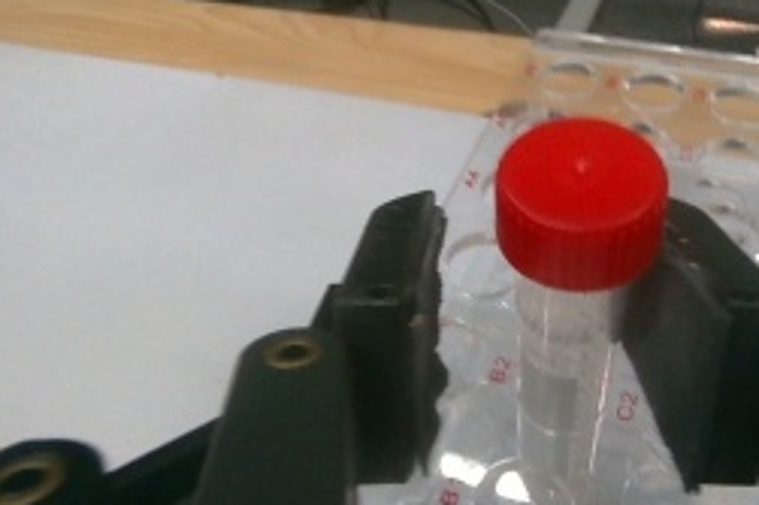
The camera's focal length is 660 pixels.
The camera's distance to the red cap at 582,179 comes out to 7cm.
